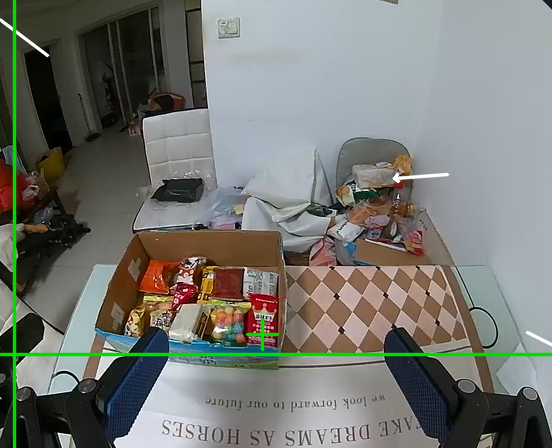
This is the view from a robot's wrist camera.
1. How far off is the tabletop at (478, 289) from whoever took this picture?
60.8 cm from the camera.
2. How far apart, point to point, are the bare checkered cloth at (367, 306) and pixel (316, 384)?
About 22.9 cm, straight-line.
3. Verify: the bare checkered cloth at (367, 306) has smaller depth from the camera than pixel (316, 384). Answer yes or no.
No
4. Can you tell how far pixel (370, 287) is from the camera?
Approximately 62.7 cm.
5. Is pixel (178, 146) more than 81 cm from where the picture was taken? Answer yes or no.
Yes
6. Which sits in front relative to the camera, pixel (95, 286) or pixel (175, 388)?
Looks like pixel (175, 388).
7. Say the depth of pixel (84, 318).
It's roughly 54.1 cm from the lens.
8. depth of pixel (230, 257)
Maybe 64.7 cm.
